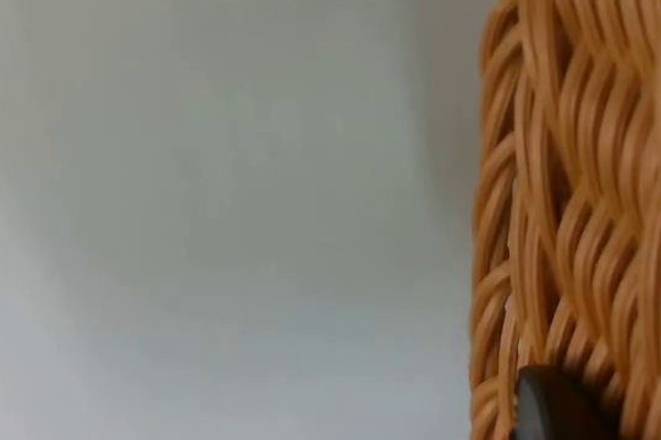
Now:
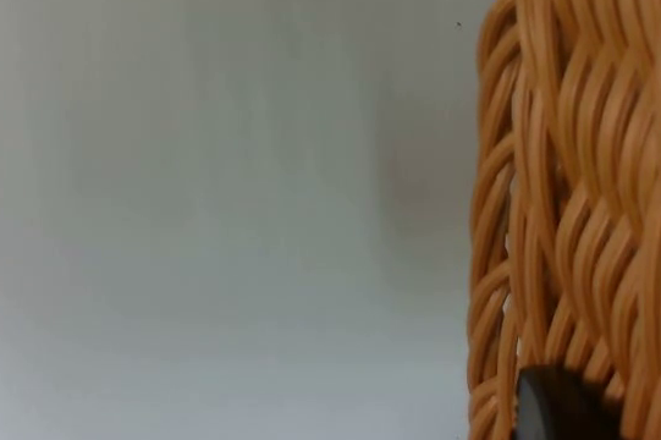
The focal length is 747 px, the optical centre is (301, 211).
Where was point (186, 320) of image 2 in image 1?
[136, 386]
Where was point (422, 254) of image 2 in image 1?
[377, 291]
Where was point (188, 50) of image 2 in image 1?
[92, 151]
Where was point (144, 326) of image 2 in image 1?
[96, 397]
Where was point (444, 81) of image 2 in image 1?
[375, 123]
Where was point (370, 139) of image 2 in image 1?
[301, 194]
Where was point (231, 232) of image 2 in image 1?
[167, 304]
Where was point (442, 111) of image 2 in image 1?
[378, 152]
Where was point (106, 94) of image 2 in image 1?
[19, 206]
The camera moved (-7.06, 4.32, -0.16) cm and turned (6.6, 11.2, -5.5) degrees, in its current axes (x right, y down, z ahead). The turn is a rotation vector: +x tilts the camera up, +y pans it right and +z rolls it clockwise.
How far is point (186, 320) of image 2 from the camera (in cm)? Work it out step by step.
In image 1: (136, 386)
Lens distortion: small
With the camera's turn undone = (136, 386) rotated by (-6.6, -11.2, 5.5) degrees = (-58, 470)
Disparity in x = -58 - 186 = -244 px
Pixels from centre = -58 - 301 = -359 px
Depth = (focal length * move right - pixels from centre * move ahead) / disparity = (747 * (-7.06) - (-359) * (-0.16)) / (-244) = (-5273.82 - 57.44) / (-244) = -5331.26 / (-244) = 21.8 cm
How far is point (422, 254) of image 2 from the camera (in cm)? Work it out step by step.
In image 1: (377, 291)
Lens distortion: small
With the camera's turn undone = (377, 291) rotated by (-6.6, -11.2, 5.5) degrees = (218, 380)
Disparity in x = 218 - 422 = -204 px
Pixels from centre = 218 - 301 = -83 px
Depth = (focal length * move right - pixels from centre * move ahead) / disparity = (747 * (-7.06) - (-83) * (-0.16)) / (-204) = (-5273.82 - 13.28) / (-204) = -5287.1 / (-204) = 25.9 cm
